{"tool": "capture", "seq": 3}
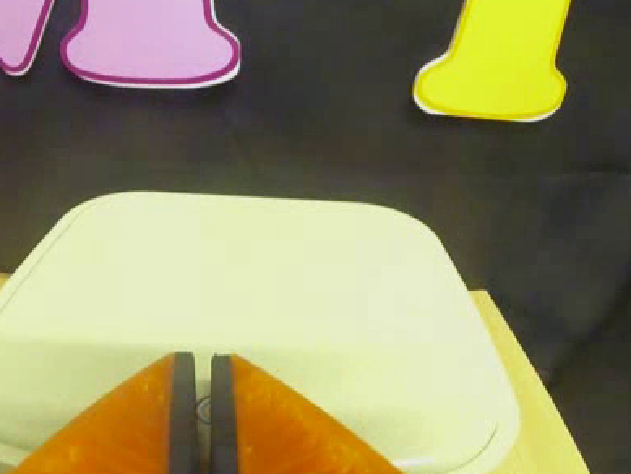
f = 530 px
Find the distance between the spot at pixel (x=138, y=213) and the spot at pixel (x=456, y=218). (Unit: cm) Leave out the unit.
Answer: 35
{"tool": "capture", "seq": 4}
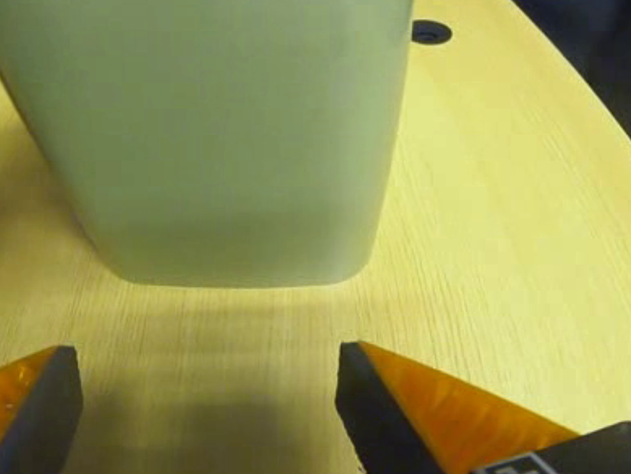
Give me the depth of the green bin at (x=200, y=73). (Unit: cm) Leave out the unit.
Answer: 18
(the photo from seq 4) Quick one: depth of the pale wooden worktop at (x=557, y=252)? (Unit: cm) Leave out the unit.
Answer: 32
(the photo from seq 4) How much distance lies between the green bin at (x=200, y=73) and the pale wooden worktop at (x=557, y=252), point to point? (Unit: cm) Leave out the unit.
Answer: 26
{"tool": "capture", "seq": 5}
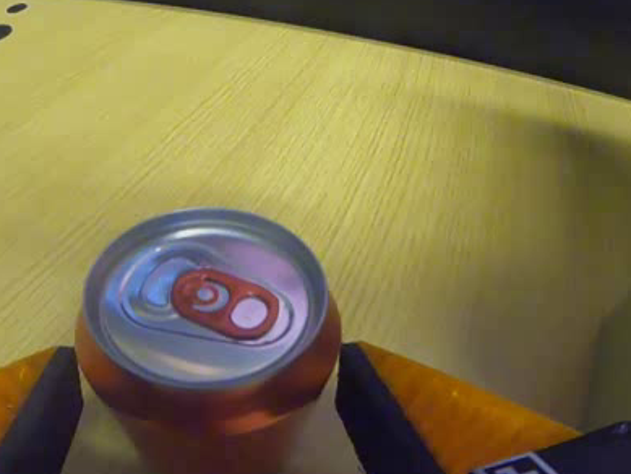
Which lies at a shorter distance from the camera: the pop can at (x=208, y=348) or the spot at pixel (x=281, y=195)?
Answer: pop can at (x=208, y=348)
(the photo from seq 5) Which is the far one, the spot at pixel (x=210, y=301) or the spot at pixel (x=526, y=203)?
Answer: spot at pixel (x=526, y=203)
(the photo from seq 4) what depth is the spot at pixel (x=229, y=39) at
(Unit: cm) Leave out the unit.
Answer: 17
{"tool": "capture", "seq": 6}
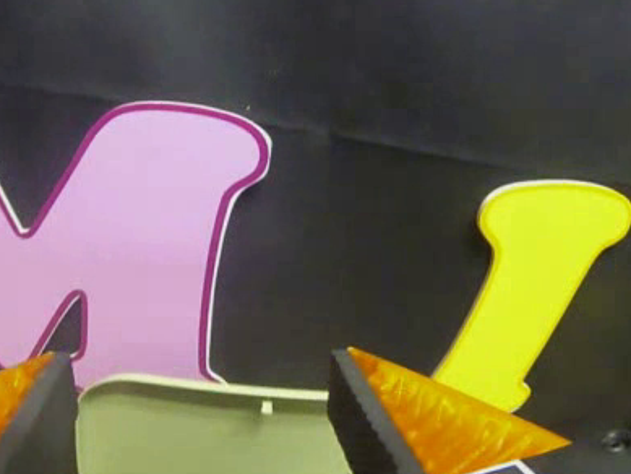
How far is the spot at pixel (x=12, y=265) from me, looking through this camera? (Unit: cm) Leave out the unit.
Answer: 35
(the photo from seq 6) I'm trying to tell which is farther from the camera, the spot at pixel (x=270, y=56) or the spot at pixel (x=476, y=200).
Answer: spot at pixel (x=476, y=200)
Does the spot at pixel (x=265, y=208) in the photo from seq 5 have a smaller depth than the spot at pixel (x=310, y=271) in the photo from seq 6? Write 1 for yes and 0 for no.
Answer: 1
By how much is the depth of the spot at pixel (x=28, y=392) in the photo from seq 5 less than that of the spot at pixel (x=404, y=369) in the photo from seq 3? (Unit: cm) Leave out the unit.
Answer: 8
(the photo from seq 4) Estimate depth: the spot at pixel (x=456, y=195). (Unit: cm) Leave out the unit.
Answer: 36
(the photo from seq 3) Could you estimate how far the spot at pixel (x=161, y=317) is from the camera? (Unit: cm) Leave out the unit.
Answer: 21
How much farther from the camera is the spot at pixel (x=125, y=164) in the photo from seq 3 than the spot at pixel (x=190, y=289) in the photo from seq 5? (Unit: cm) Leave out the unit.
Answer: 33
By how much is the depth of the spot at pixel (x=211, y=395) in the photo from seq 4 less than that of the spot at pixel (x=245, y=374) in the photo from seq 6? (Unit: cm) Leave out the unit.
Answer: 13
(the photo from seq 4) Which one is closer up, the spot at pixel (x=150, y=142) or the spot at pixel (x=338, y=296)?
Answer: spot at pixel (x=150, y=142)
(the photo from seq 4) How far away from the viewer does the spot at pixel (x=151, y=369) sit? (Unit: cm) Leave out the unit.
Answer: 29
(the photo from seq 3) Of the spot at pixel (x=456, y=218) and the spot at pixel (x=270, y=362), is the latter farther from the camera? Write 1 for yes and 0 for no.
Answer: 0
